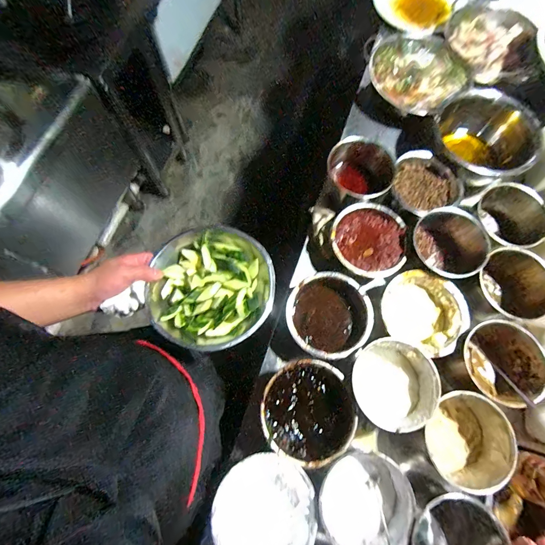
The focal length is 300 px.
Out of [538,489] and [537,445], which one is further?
[537,445]

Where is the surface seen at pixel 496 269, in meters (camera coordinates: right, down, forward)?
(0.516, -0.008, 0.703)

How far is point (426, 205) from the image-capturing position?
0.742m

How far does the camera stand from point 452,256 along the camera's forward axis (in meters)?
0.717

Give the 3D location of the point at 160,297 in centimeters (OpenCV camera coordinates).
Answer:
(-18.2, 4.0, 49.7)

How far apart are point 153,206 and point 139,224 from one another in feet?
0.397

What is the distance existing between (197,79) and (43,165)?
91.5cm

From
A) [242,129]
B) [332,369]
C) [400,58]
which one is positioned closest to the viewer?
[332,369]

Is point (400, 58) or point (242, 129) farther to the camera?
point (242, 129)

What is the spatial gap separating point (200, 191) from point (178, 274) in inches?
47.13

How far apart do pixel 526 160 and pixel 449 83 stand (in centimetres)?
31.4

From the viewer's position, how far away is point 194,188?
1617mm

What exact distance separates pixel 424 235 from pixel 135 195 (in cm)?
136.7

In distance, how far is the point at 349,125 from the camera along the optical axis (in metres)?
0.856

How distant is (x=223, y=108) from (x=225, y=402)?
1581 mm

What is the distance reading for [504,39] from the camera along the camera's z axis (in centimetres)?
91.0

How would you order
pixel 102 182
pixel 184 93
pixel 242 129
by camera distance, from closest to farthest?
pixel 102 182 → pixel 184 93 → pixel 242 129

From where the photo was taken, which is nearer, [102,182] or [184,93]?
[102,182]

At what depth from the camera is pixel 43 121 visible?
3.049 ft

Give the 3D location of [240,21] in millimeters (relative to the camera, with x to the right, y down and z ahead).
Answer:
(-158, -1252, 1518)

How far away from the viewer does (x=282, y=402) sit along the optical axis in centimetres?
59.3

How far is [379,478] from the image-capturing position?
55.6 centimetres

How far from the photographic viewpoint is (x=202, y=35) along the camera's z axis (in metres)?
1.390
